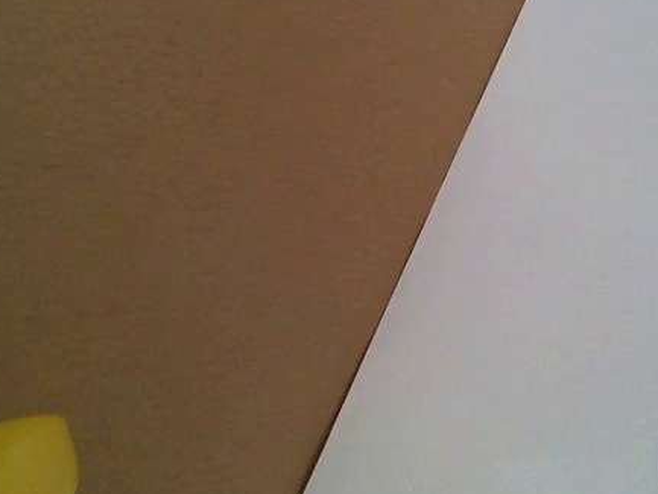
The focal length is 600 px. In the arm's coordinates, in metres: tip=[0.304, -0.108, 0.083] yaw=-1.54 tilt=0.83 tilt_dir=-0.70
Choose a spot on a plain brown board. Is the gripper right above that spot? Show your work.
Plain brown board: at (181, 85)
Going straight down, the gripper lands at: (207, 394)
Gap right in the picture: about -0.008 m
Gap up in the picture: about 0.080 m
Picture right, in the arm's axes = (cos(yaw), sin(yaw)) = (cos(-1.54), sin(-1.54)) = (0.031, -1.000)
Picture up, in the arm's axes = (-sin(yaw), cos(yaw)) = (1.000, 0.031)
Move = gap right * picture right + gap up * picture up = -0.008 * (0.031, -1.000) + 0.080 * (1.000, 0.031) = (0.080, 0.010) m
New position = tip + move = (0.304, -0.108) + (0.080, 0.010) = (0.384, -0.098) m
Distance to move = sqrt(0.080^2 + 0.010^2) = 0.081 m
Lined up (within 0.02 m)? 0.081 >= 0.02, so no
